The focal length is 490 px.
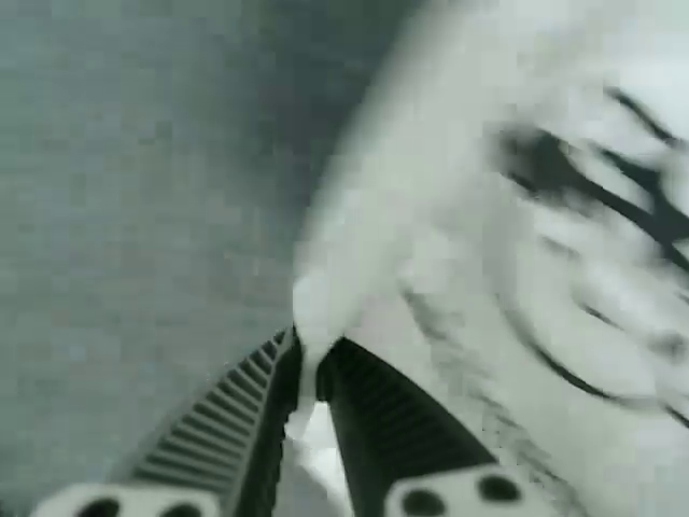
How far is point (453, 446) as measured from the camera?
3.46 inches

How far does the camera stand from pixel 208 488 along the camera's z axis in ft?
0.255

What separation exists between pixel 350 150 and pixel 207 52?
0.055m

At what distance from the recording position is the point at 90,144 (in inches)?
6.54

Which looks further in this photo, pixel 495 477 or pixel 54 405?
pixel 54 405

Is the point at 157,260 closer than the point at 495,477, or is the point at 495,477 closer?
the point at 495,477

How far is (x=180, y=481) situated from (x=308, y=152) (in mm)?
112

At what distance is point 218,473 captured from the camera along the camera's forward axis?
81mm

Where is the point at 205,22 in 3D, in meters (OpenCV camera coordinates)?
(-0.040, -0.072, 0.153)

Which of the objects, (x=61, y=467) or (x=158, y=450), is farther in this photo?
(x=61, y=467)

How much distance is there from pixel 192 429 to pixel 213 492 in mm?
16

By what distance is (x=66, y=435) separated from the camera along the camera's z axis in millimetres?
201

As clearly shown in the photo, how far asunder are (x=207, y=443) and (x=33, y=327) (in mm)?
135

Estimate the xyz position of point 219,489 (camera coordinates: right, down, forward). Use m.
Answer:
(-0.018, 0.037, 0.078)

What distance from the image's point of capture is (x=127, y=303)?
0.185 m

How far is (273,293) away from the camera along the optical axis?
0.592 feet

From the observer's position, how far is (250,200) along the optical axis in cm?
17.0

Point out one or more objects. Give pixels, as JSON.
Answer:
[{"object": "white shirt", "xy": [452, 238]}]
